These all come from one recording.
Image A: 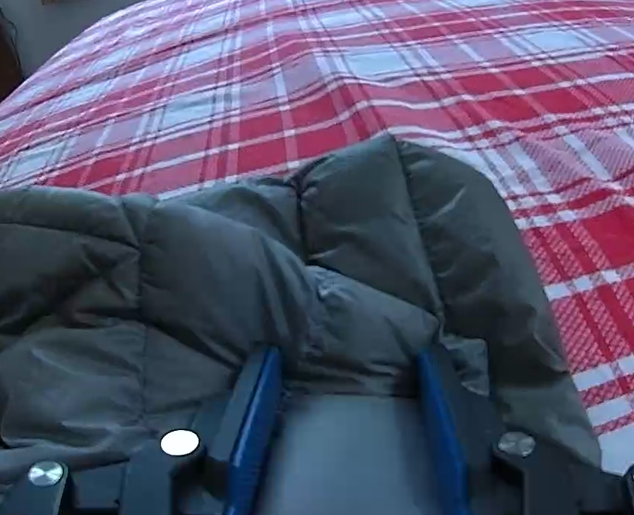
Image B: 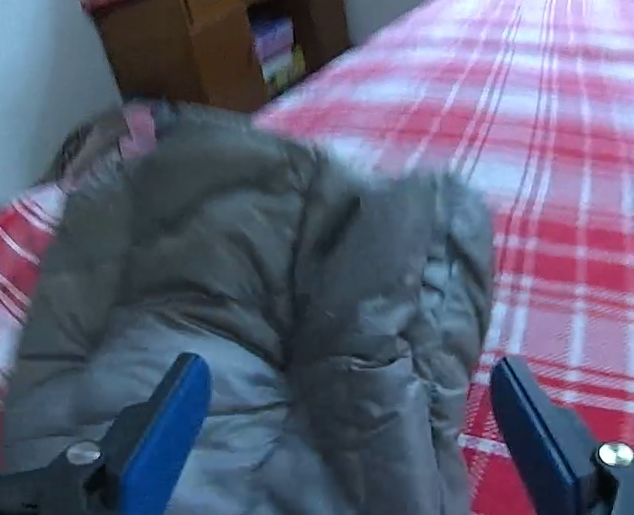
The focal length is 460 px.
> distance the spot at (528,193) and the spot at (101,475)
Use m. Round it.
0.35
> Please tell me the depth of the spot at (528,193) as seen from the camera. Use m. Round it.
0.34
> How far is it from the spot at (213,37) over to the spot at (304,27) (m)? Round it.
0.70
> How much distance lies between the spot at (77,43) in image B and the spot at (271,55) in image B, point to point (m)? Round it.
0.93
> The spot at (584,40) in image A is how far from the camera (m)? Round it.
0.33
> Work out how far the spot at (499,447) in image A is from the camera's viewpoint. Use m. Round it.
0.07
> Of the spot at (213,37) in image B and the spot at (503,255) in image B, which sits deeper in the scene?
spot at (213,37) in image B
